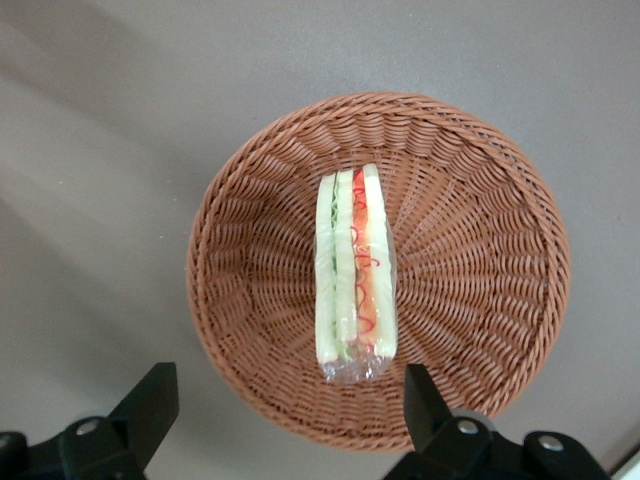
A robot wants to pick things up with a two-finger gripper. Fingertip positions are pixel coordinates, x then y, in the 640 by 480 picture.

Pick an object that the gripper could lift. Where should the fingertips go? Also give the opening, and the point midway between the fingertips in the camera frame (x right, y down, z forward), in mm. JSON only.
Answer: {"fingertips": [[294, 300], [418, 298]], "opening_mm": 80, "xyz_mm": [21, 35, 253]}

